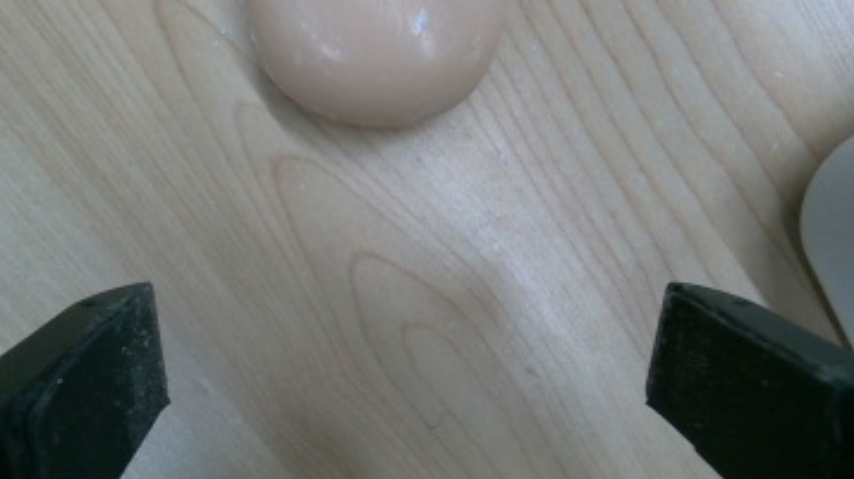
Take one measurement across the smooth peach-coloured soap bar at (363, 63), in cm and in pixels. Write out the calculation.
Physical span ≈ 4.7 cm
Edges: (264, 63), (489, 63)
Span in pixels = 489 - 264 = 225 px
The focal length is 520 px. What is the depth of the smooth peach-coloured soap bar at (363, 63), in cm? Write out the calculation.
Depth = focal length · physical span / span in pixels = 520 · 4.7 / 225 = 10.9 cm
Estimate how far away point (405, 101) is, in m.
0.109
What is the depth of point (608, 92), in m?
0.130
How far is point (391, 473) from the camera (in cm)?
13.4
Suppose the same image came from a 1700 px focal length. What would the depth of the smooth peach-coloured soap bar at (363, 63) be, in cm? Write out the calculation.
Depth = focal length · physical span / span in pixels = 1700 · 4.7 / 225 = 35.5 cm
